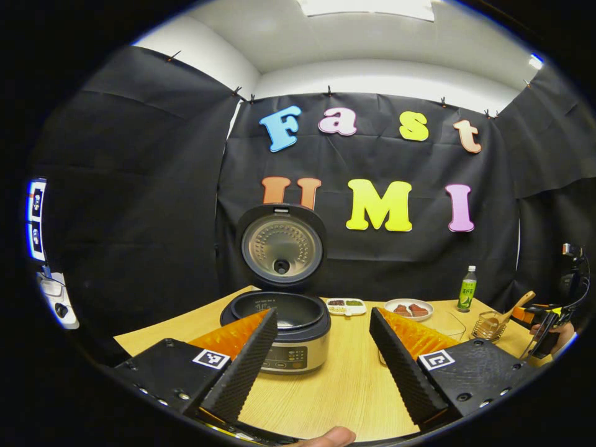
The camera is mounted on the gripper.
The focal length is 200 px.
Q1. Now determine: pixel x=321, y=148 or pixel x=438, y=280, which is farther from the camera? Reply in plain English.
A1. Of the two, pixel x=321, y=148 and pixel x=438, y=280, the farther is pixel x=321, y=148.

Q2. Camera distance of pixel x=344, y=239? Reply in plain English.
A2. Pixel x=344, y=239 lies at roughly 90 cm from the camera.

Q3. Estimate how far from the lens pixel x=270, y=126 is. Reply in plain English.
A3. The z-distance from the camera to pixel x=270, y=126 is 105 cm.

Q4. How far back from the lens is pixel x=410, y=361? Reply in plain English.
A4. The estimated depth of pixel x=410, y=361 from the camera is 6 cm.

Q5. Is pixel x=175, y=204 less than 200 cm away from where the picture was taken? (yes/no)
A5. Yes.

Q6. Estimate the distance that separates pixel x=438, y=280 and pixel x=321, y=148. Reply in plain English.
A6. Taking depth into account, pixel x=438, y=280 and pixel x=321, y=148 are 98 cm apart.

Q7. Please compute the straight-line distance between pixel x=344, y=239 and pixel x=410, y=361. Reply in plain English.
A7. In the real scene, pixel x=344, y=239 and pixel x=410, y=361 are separated by 86 cm, point to point.

